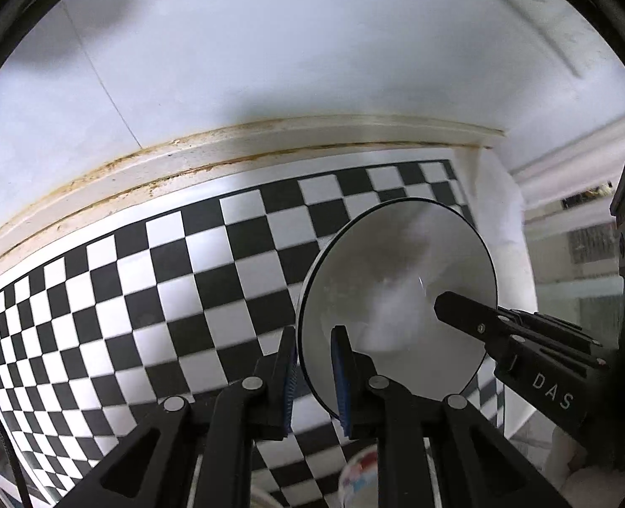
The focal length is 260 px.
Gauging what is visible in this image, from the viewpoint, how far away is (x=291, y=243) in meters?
0.262

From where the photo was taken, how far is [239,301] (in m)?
0.240

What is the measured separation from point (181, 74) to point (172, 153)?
0.277ft

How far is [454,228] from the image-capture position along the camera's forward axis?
0.450ft

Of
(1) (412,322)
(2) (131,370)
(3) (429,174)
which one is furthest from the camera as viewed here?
(3) (429,174)

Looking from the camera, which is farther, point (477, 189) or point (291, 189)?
point (477, 189)

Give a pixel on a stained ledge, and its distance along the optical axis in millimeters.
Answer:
(227,149), 251 millimeters

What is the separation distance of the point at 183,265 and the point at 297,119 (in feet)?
0.645

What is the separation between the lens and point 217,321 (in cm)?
23.2

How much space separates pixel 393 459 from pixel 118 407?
0.977ft

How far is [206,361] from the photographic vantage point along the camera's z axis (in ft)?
0.725

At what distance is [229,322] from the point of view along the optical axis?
234 millimetres

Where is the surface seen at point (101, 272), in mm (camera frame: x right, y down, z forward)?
(-229, 17, 211)

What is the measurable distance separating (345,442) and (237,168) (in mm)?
331

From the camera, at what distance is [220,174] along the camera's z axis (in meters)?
0.260

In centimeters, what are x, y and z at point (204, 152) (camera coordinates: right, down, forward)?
(-11.3, -10.8, 23.8)

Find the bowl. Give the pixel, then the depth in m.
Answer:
(399,292), 0.146 m

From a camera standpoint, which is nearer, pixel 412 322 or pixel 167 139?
pixel 412 322

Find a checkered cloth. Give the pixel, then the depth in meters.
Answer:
(151,300), 0.220 meters

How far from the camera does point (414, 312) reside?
148 millimetres
